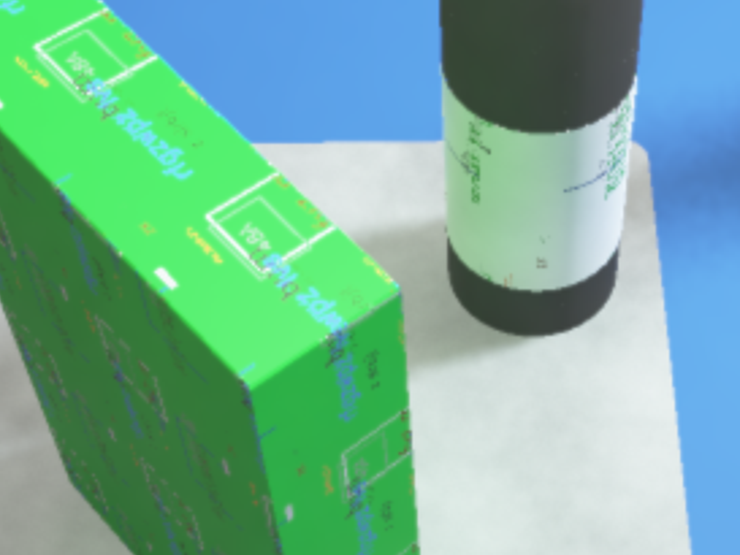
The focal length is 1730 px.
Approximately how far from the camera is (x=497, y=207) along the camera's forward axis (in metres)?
0.799

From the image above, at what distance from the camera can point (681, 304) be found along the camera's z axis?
88.3cm

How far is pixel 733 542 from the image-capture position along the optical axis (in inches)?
31.44

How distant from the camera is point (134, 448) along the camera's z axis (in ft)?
2.221

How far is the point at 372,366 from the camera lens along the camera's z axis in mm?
539

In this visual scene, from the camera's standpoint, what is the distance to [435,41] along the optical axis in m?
1.002

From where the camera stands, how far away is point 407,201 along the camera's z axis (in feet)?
3.058

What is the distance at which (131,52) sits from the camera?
58.2 centimetres

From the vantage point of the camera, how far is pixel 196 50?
3.300ft
